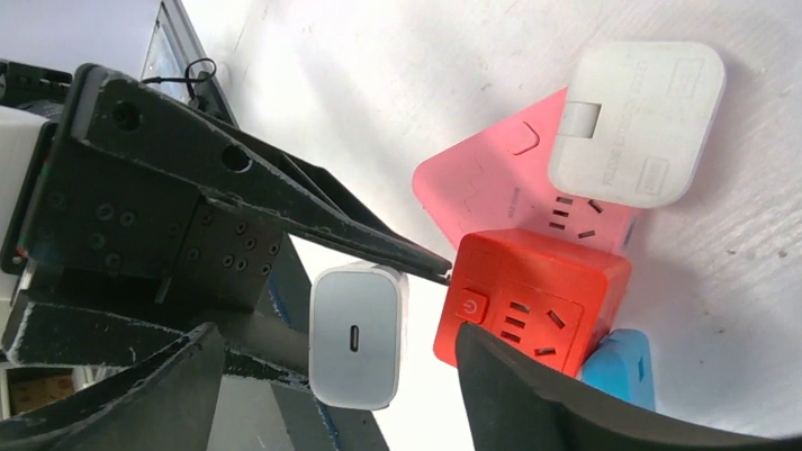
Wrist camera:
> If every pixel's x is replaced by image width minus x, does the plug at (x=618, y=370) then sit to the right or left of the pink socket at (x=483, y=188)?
left
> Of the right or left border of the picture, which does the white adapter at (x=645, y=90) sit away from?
left
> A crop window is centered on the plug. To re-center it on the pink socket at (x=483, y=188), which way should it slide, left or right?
left
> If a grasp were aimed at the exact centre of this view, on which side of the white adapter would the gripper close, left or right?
left
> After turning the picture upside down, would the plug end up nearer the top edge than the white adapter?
yes
